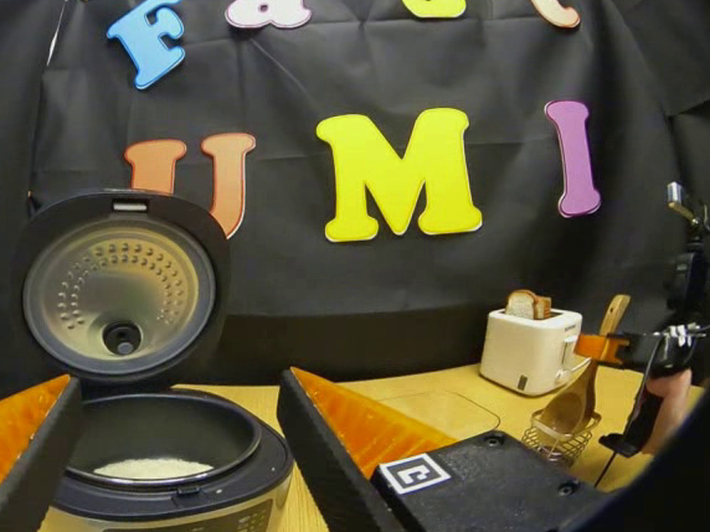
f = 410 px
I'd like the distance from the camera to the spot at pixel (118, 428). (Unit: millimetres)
316 millimetres.
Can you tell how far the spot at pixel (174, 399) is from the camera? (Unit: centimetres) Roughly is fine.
35 centimetres.
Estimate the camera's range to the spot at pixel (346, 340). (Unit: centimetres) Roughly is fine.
80 centimetres.
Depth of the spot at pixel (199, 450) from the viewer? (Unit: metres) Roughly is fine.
0.35 metres.
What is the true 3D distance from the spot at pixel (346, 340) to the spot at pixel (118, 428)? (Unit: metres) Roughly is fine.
0.53 metres.
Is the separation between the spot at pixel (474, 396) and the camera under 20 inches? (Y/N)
N.
